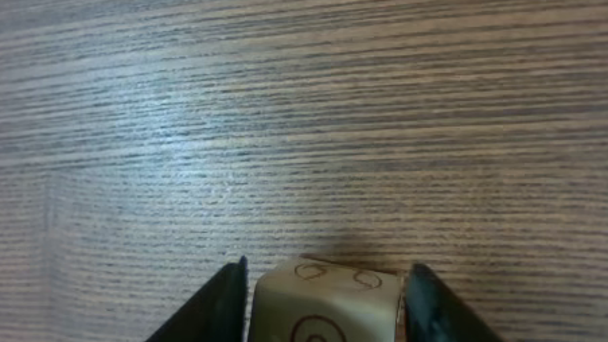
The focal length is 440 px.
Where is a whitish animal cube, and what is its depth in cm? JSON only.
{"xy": [326, 304], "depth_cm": 8.5}
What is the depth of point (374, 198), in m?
0.118
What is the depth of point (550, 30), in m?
0.112
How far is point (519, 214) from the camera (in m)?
0.110
